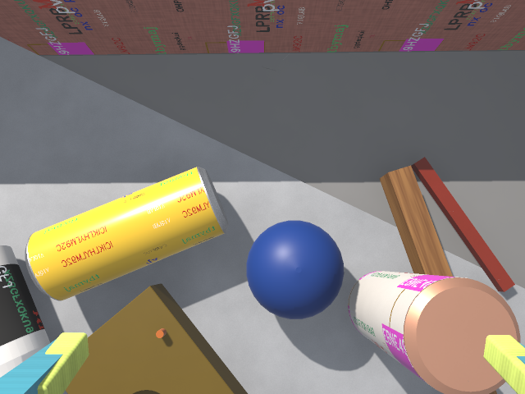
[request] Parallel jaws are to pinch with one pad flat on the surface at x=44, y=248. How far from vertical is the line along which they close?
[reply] 17°
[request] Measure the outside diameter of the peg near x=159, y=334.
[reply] 5mm
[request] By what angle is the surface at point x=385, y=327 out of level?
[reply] 90°
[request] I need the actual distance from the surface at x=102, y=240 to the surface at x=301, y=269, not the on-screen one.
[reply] 133mm
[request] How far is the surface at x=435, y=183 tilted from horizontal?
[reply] 1°
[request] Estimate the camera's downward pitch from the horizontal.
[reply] 81°
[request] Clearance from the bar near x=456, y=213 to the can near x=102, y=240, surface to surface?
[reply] 155mm
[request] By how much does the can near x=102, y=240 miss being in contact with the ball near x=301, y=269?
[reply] 22mm
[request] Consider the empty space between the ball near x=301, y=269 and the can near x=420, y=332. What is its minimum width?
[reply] 14mm
